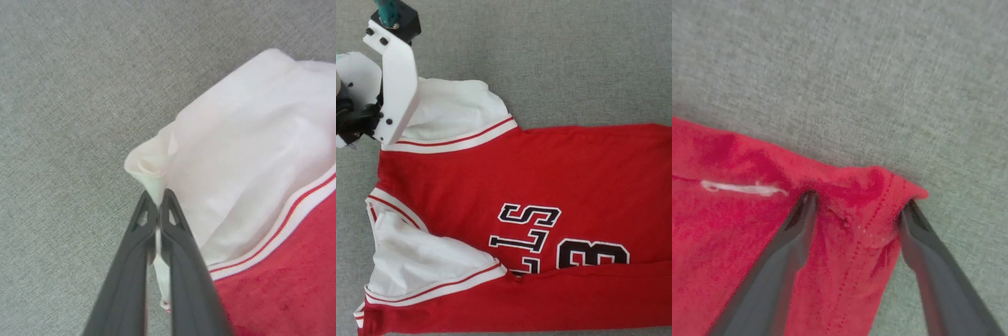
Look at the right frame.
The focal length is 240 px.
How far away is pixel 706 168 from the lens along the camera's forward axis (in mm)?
91

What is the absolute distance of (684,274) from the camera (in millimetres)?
100

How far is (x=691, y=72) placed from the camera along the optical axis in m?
0.08

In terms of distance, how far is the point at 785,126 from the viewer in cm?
8.7

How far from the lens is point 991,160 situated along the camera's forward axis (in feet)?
0.29

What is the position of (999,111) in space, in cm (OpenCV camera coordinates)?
(6.0, -2.2, 8.4)

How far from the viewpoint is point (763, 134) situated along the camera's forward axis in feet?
0.29

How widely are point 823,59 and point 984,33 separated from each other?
5.9 cm

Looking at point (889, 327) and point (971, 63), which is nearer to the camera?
point (971, 63)

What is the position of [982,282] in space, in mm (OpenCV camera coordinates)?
(63, 51, 99)

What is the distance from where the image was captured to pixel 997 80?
82mm

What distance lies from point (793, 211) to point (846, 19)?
0.07 metres

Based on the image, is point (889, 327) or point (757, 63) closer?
point (757, 63)

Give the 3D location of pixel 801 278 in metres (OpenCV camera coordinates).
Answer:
(-0.016, 0.047, 0.102)

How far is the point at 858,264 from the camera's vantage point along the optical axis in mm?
98

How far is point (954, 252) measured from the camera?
0.10 meters

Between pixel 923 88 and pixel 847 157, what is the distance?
0.122 ft

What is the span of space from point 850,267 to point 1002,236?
6.6 centimetres

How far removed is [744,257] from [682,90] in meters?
0.07
